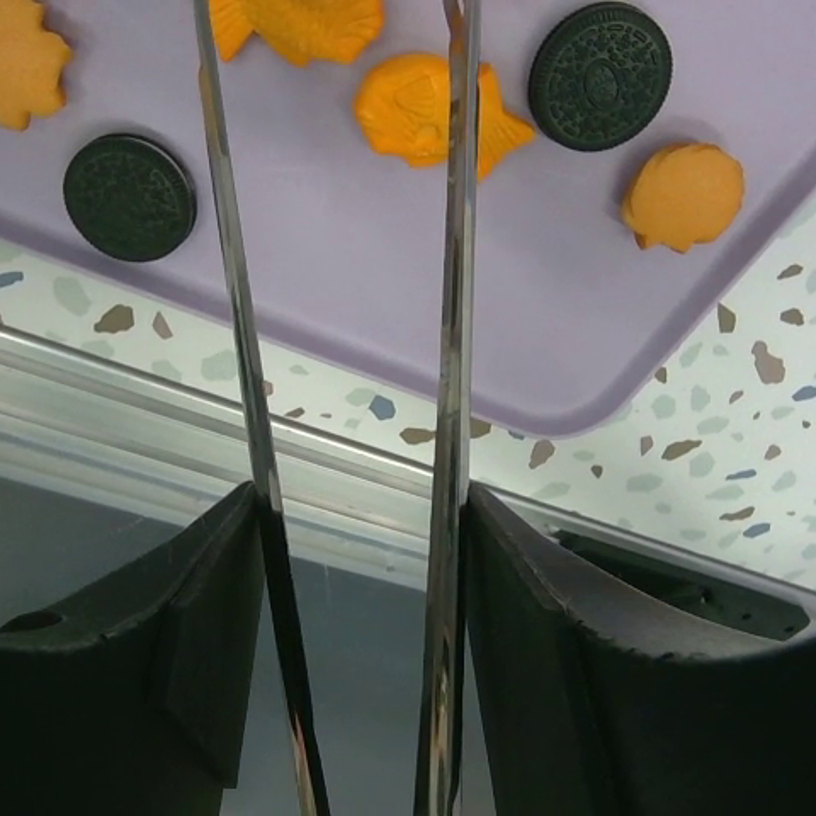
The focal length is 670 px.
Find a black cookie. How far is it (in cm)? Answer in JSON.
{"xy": [602, 67], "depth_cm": 21.9}
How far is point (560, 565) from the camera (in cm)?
9.7
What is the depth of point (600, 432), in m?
0.344
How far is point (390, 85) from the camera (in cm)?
21.8
